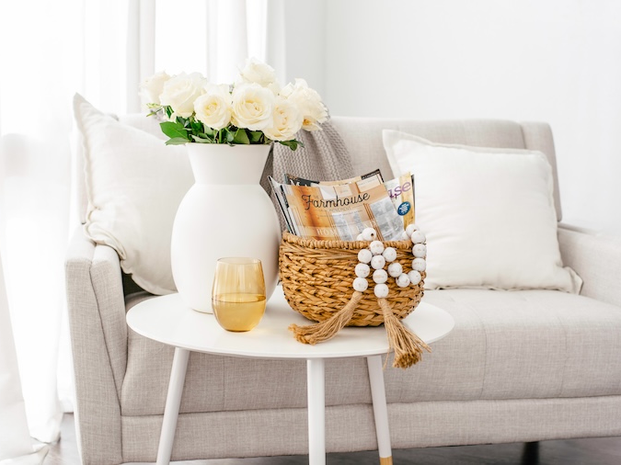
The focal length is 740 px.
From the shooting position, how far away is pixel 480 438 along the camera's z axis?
1.66 metres

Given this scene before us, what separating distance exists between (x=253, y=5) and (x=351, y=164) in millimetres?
1326

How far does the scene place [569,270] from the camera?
6.62 feet

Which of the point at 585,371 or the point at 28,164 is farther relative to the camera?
the point at 28,164

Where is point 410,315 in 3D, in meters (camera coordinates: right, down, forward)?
(0.18, 0.15, 1.35)

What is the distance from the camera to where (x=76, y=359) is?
1.46 meters

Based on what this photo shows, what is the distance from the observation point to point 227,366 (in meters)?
1.53

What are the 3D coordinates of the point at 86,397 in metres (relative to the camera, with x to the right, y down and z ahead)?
(-0.44, 0.33, 1.47)

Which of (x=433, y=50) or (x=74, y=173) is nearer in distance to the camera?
(x=74, y=173)

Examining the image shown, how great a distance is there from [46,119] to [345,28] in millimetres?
2061

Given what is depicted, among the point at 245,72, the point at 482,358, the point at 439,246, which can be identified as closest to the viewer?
the point at 245,72

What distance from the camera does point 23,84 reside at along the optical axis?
6.60 ft

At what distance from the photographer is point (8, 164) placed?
204 cm

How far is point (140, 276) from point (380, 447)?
0.66m

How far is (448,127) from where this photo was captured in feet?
7.39

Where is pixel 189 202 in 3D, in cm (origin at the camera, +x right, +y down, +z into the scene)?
(-22, -5, 133)

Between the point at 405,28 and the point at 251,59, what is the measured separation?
2.38 meters

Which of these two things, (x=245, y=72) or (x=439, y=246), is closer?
(x=245, y=72)

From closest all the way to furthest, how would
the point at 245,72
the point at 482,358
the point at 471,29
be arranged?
the point at 245,72, the point at 482,358, the point at 471,29

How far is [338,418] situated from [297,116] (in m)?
0.69

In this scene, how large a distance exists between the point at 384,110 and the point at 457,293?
1886 mm

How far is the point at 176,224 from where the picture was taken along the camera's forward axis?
135cm

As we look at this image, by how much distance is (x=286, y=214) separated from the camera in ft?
4.43
